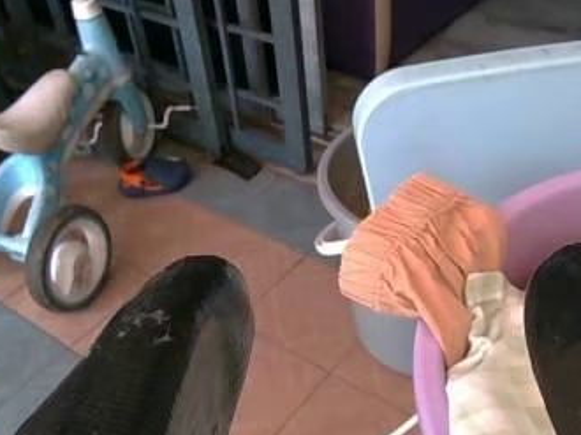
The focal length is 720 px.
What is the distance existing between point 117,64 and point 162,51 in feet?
0.487

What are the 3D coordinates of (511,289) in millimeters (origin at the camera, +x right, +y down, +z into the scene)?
(119, 39, 374)

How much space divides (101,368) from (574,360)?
0.056 meters

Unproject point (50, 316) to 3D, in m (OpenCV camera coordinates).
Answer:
(-0.386, 0.160, 1.167)

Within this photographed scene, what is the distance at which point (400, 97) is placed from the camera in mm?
434

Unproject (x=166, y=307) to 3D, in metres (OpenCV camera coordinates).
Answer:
(-0.014, 0.010, 0.079)

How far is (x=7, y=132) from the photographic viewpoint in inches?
44.62

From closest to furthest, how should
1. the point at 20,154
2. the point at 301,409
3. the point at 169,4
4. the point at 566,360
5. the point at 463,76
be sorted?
1. the point at 566,360
2. the point at 463,76
3. the point at 301,409
4. the point at 20,154
5. the point at 169,4

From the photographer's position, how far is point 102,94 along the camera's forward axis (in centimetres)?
130.0

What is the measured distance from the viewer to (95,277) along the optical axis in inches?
45.74

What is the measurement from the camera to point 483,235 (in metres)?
0.363

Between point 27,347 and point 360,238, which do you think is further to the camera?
point 27,347

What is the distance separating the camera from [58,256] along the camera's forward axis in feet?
3.627

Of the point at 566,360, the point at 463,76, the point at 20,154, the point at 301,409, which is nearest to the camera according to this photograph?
the point at 566,360

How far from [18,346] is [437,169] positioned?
87.8 centimetres

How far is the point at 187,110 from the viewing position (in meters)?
1.399

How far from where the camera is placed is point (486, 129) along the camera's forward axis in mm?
447

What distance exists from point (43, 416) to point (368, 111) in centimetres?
38.9

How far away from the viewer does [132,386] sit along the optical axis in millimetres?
67

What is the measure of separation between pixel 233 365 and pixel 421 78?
364mm

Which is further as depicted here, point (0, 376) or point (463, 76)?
point (0, 376)

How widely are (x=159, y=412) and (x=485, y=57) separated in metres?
0.415

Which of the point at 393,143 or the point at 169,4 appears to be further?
the point at 169,4
